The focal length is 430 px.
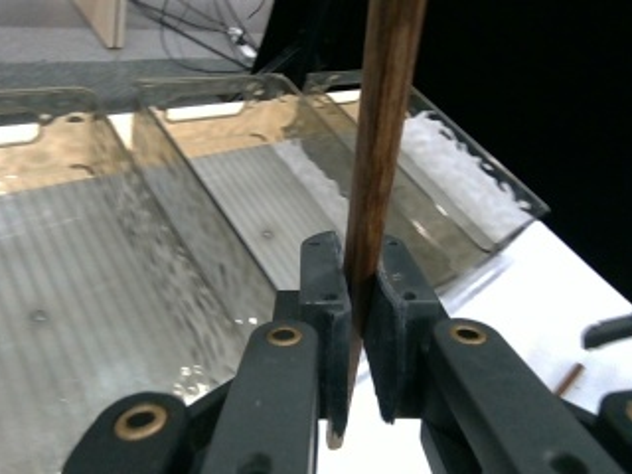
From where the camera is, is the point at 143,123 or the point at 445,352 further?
the point at 143,123

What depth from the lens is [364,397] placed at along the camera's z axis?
321 mm

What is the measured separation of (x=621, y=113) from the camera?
2.840 feet

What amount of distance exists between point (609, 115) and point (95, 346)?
1013 millimetres

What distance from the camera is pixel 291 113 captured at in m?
0.431

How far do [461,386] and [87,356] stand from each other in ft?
0.868

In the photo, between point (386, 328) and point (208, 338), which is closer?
point (386, 328)

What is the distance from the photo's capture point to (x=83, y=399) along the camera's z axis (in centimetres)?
24.7

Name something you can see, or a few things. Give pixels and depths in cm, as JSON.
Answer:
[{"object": "chopstick", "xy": [384, 119], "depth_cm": 6.8}]

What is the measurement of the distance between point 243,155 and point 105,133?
0.159 m

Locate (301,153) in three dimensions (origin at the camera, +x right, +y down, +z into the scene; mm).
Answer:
(-15, -86, 438)

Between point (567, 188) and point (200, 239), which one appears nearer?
point (200, 239)

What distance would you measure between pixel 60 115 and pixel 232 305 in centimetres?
18.7

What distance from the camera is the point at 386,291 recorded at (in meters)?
0.084

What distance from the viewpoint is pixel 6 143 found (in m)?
0.303

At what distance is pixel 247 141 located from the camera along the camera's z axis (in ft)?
1.495

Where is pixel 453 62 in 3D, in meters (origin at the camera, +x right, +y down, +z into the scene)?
(0.331, -0.422, 1.032)

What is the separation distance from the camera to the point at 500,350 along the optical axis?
67mm
